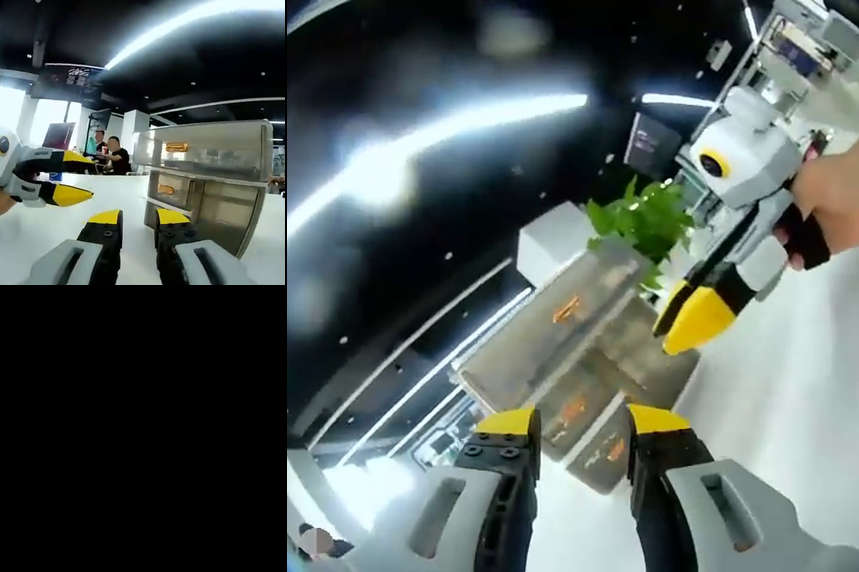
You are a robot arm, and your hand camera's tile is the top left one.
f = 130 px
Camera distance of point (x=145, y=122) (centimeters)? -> 482.3 cm
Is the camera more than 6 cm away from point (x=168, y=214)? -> Yes
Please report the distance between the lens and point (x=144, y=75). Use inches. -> 110.7 in
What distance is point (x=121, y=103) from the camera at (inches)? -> 169.1 in
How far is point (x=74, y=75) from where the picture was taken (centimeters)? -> 87.6 cm
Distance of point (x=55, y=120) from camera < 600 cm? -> Yes
